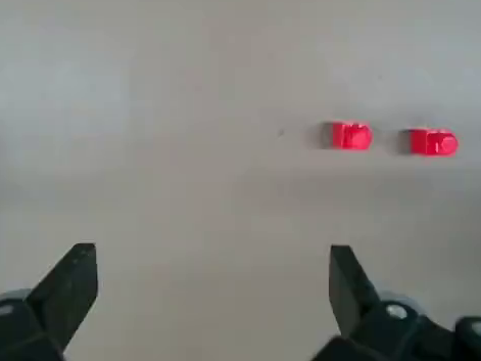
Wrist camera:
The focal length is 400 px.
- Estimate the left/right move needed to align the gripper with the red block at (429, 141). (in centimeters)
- 24.3 centimeters to the right
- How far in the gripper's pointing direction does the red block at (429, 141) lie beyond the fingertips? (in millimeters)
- 341 millimeters
